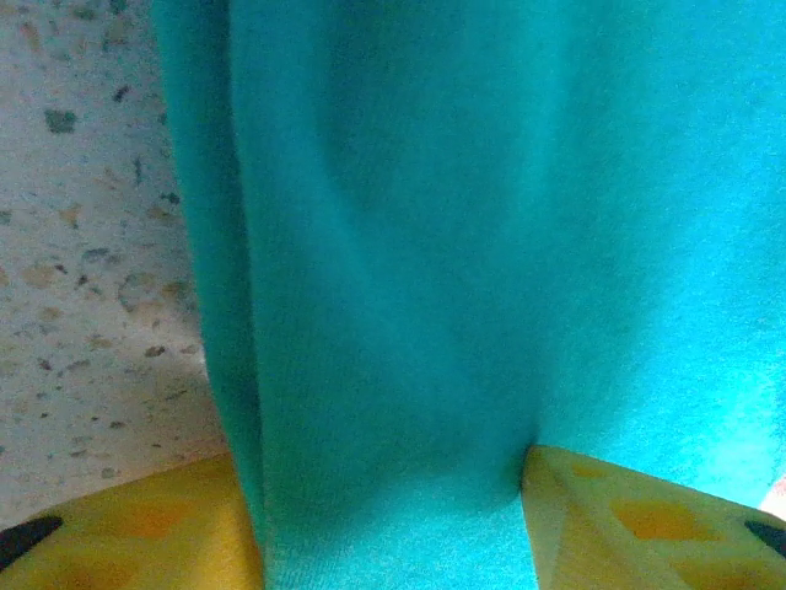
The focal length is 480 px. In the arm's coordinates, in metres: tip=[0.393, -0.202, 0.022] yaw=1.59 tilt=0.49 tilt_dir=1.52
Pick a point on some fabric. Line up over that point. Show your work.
Fabric: at (486, 226)
Spot straight below the gripper: (399, 470)
Error right in the picture ~ 0.012 m
Error up in the picture ~ 0.050 m
Picture right, in the arm's axes = (cos(yaw), sin(yaw)) = (cos(1.59), sin(1.59)) = (-0.019, 1.000)
Picture up, in the arm's axes = (-sin(yaw), cos(yaw)) = (-1.000, -0.019)
Move = error right * picture right + error up * picture up = 0.012 * (-0.019, 1.000) + 0.050 * (-1.000, -0.019) = (-0.050, 0.011) m
Goal = tip + move = (0.393, -0.202) + (-0.050, 0.011) = (0.343, -0.191) m
Length of the move = sqrt((-0.050)**2 + 0.011**2) = 0.051 m
Lined up before the move (within 0.02 m)? 0.051 >= 0.02, so no
